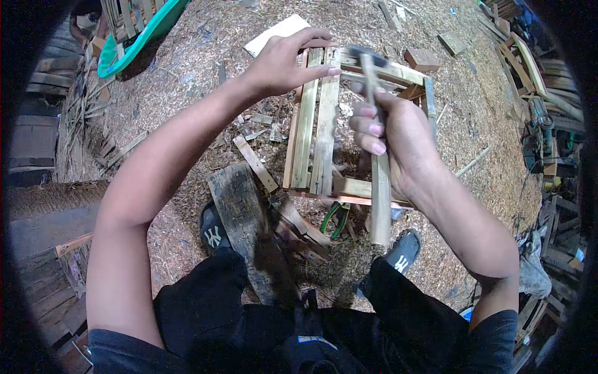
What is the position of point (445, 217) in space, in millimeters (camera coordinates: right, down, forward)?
(152, 25, 159)

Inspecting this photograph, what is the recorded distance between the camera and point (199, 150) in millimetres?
206

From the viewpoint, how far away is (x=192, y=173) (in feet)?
1.58

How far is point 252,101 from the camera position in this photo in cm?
22.2

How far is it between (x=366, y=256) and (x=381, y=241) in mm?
420

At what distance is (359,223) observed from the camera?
0.51 metres

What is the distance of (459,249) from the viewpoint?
6.53 inches

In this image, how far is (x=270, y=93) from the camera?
23.0 centimetres

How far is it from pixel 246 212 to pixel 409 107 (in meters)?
0.41

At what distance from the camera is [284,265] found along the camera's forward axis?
51.4 cm

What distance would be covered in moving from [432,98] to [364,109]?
0.18 meters

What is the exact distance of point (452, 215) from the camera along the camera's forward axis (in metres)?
0.15

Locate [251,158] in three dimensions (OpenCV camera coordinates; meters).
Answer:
(-0.133, -0.090, 0.487)

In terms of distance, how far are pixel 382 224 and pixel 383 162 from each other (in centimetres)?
6.2

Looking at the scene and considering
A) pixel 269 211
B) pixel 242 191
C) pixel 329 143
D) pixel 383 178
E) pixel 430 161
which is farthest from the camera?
pixel 269 211

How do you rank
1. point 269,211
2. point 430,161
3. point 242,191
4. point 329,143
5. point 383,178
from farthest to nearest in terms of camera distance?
1. point 269,211
2. point 242,191
3. point 329,143
4. point 383,178
5. point 430,161

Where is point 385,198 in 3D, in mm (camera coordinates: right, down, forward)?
(78, 5, 167)

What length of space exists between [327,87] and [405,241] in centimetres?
47.8

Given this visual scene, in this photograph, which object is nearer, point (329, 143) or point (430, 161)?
point (430, 161)

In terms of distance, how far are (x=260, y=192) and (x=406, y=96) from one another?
0.43 m

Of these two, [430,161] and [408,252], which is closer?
[430,161]

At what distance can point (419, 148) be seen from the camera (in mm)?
146
